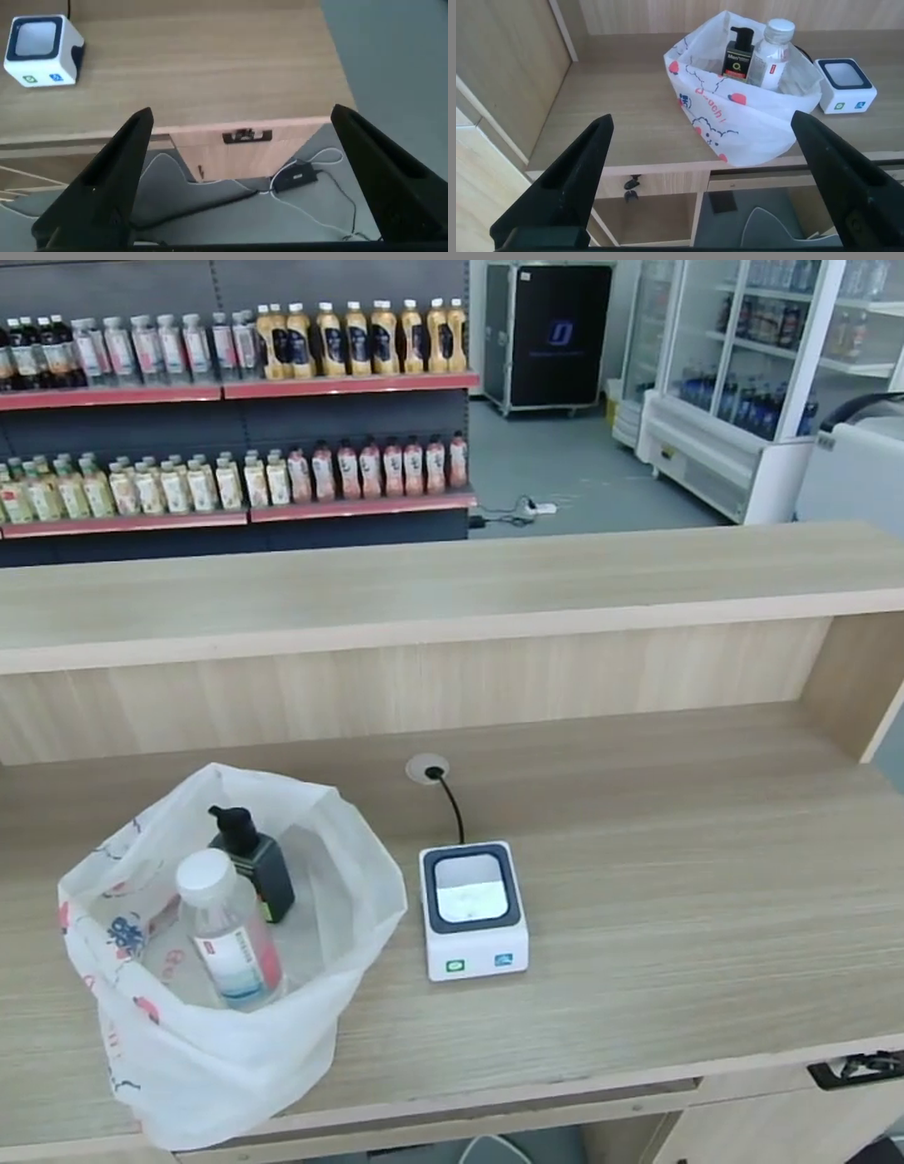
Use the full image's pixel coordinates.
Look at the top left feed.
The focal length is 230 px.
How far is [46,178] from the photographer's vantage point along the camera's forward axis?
0.82 metres

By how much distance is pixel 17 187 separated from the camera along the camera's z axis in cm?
88.8

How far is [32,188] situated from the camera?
0.92 metres

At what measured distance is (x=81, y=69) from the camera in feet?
1.45

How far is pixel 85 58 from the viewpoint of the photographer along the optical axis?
1.471ft

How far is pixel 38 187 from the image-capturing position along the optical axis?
0.91 meters
